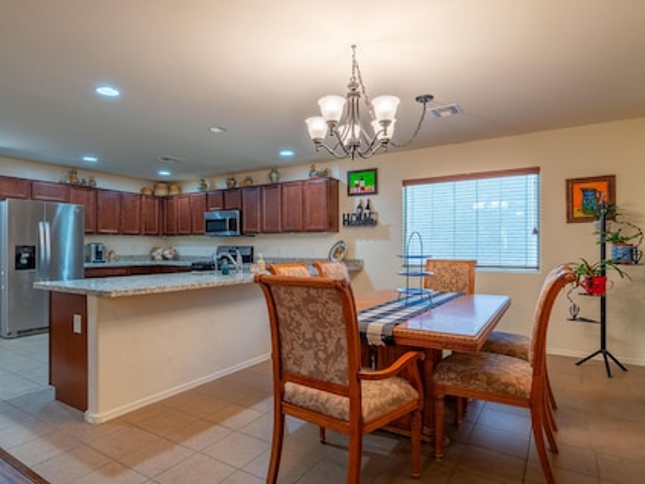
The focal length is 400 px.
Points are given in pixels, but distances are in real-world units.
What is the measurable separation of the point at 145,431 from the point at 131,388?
0.42 metres

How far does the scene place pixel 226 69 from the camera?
2672 mm

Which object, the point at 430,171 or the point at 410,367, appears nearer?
the point at 410,367

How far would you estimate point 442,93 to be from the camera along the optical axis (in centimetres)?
320

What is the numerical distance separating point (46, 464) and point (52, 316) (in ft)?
4.01

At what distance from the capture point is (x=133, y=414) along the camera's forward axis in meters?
2.63

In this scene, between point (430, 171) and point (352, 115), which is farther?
point (430, 171)

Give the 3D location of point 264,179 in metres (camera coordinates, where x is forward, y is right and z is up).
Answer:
(6.09, -0.92, 0.96)

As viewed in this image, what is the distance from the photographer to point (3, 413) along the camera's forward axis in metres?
2.57

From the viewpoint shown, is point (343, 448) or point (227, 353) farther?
point (227, 353)

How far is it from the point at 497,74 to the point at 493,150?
1849mm

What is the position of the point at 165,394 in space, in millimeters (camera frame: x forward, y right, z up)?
(2928, -1202, -1160)

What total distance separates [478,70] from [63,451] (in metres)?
3.51

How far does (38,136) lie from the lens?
412cm

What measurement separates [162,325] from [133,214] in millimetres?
4222

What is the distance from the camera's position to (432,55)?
8.40ft

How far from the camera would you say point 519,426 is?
2574 mm

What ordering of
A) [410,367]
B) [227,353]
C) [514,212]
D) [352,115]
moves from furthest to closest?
[514,212] > [227,353] > [352,115] > [410,367]

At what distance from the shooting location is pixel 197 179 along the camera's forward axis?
688cm

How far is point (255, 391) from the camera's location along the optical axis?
3.08m

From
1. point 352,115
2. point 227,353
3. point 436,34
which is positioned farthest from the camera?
point 227,353

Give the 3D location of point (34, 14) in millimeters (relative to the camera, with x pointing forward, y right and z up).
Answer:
(1998, -1504, 1181)

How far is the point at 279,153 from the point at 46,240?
3.26 metres
